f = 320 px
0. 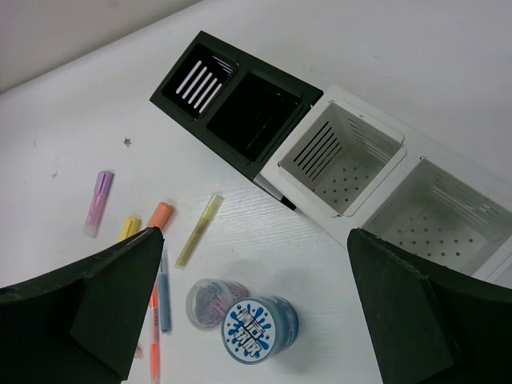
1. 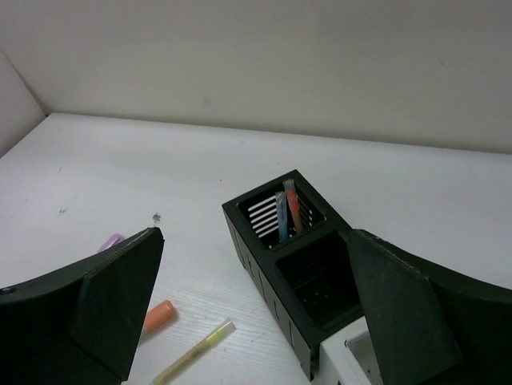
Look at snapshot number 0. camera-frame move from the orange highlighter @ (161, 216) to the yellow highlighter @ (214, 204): 8 cm to the right, 2 cm up and 2 cm back
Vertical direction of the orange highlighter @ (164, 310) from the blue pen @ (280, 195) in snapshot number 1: down
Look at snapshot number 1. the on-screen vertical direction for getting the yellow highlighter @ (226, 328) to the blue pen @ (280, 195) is up
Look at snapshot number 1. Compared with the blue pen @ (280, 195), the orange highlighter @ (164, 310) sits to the left in the photo.
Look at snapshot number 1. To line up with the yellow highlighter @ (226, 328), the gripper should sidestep left.
